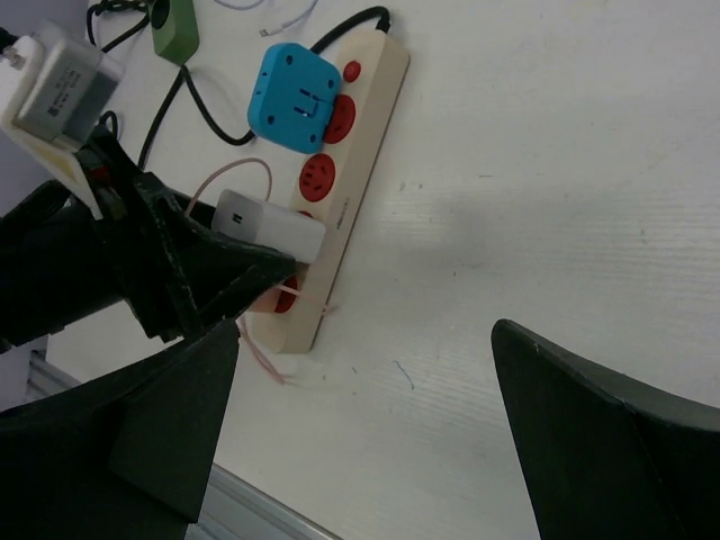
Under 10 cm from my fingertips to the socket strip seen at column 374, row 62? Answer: No.
